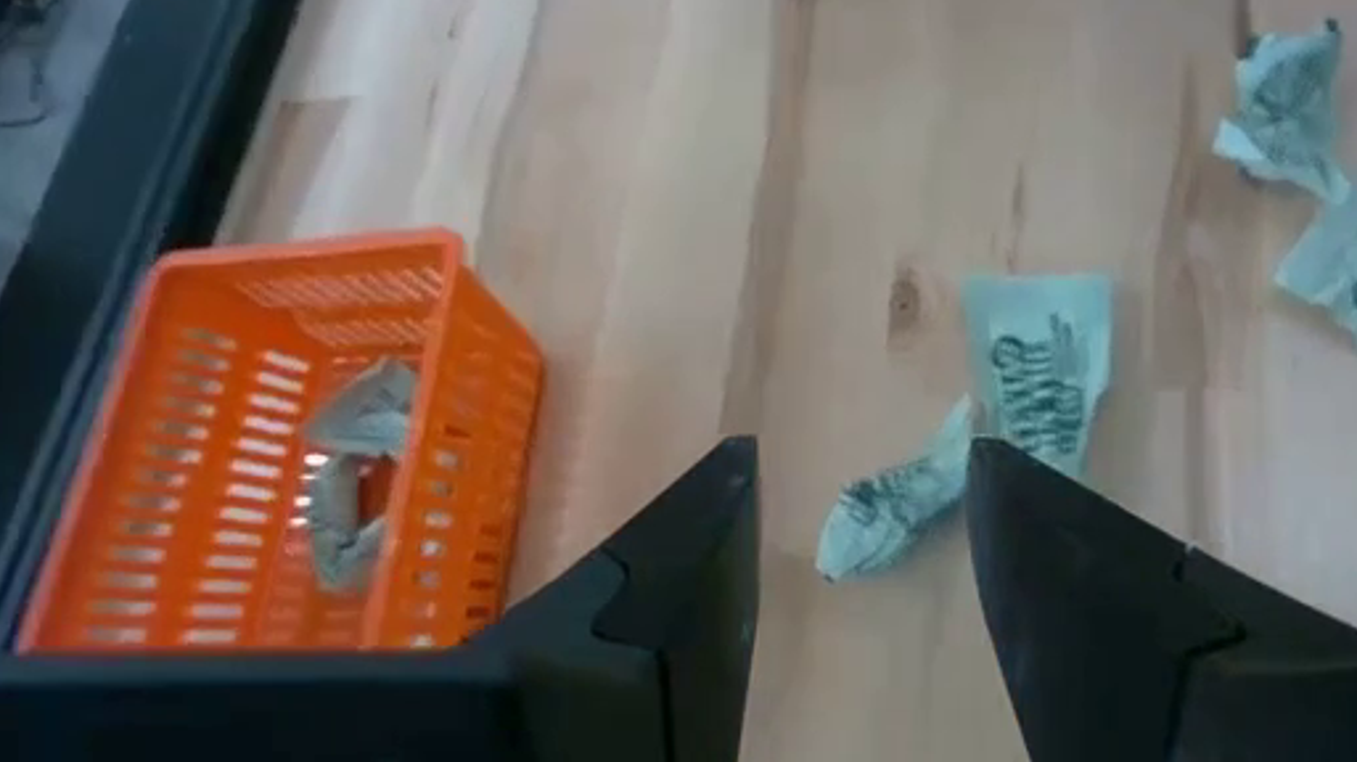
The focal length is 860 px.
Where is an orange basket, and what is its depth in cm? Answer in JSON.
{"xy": [279, 451], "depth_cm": 26.8}
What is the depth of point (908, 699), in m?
0.193
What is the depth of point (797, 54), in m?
0.264
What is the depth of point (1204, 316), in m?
0.198
